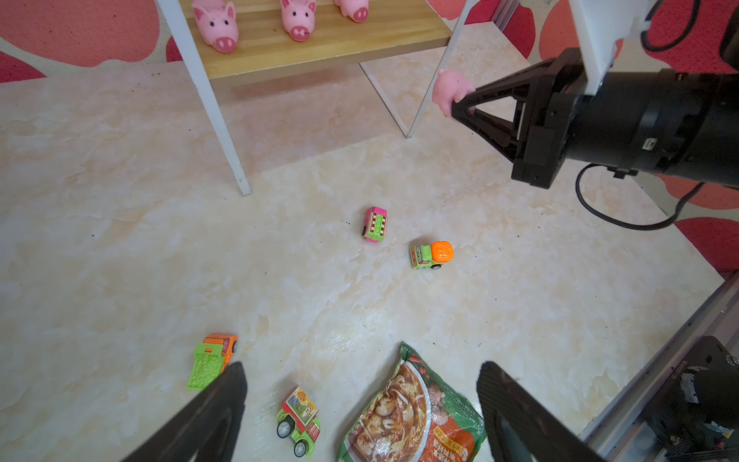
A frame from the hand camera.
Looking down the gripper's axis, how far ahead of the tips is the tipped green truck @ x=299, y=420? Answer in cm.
8.2
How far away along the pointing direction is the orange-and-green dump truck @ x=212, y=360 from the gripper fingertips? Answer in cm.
11.0
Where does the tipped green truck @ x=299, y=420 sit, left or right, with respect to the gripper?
left
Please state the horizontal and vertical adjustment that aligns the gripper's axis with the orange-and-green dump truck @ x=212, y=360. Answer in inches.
5.7 left; 5.3 down
